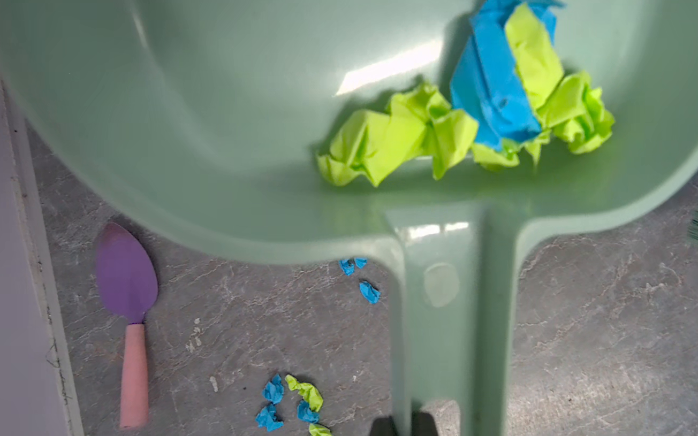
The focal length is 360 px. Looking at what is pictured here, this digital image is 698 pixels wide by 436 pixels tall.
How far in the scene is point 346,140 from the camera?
0.09m

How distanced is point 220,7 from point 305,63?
0.065 feet

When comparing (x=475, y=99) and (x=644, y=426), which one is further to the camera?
(x=644, y=426)

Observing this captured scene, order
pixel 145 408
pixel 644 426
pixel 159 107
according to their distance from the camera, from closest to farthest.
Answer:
pixel 159 107 < pixel 644 426 < pixel 145 408

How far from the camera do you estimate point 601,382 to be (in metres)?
0.34

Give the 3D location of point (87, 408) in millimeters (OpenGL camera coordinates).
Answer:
(-299, -208, -453)

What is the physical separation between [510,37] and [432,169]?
3.5cm

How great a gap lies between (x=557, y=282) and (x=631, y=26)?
0.33 metres

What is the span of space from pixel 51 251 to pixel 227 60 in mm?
518

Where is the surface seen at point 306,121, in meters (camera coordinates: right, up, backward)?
(-0.010, 0.022, -0.092)

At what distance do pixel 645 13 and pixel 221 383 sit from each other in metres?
0.46

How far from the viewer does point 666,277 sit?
1.103 ft

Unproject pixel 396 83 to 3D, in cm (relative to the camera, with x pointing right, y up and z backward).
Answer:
(1.3, 3.1, -9.1)

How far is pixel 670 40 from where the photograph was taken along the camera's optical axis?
8.4cm

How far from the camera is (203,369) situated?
430 millimetres

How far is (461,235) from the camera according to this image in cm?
7.9

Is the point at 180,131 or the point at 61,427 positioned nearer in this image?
the point at 180,131

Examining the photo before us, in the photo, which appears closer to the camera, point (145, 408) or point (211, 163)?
point (211, 163)

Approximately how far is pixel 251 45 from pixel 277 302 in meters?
0.36

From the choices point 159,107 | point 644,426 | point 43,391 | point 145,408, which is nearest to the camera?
point 159,107

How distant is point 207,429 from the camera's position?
0.42 metres

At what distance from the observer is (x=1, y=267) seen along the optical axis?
0.49 meters

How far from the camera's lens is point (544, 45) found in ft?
0.29
